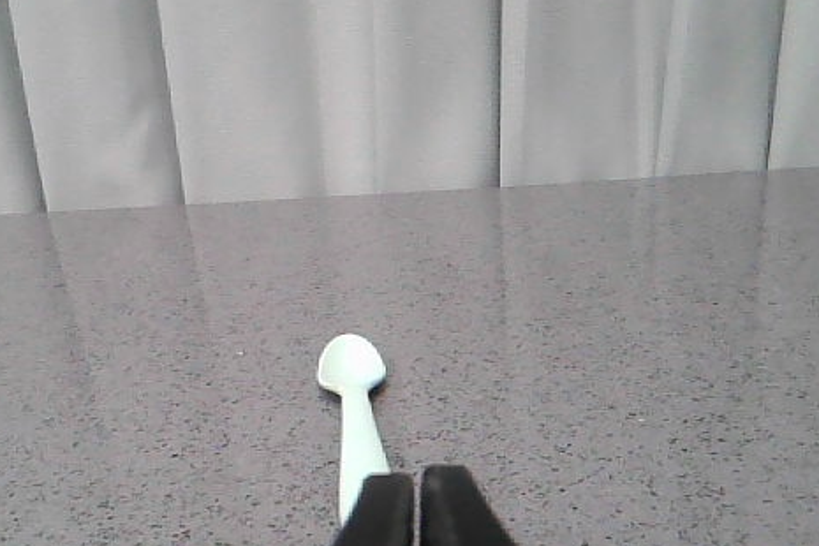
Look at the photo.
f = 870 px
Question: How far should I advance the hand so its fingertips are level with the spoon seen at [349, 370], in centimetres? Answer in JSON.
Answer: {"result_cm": 26.9}

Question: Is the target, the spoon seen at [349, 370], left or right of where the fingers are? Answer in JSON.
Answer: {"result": "left"}

